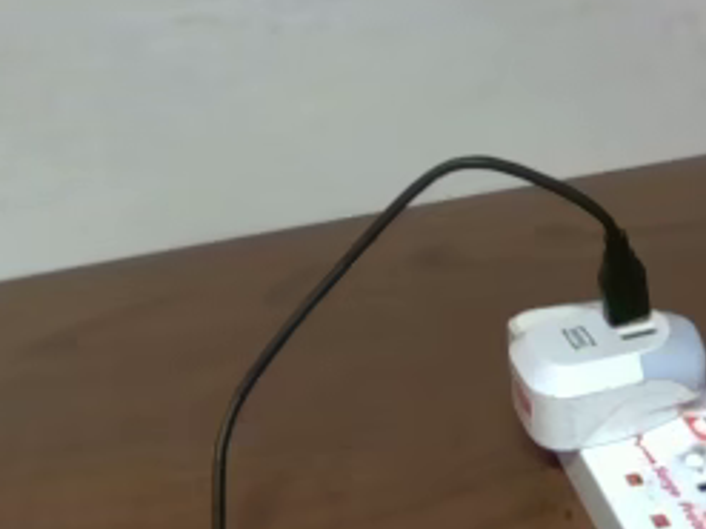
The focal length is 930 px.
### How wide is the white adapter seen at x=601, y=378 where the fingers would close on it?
5 cm.

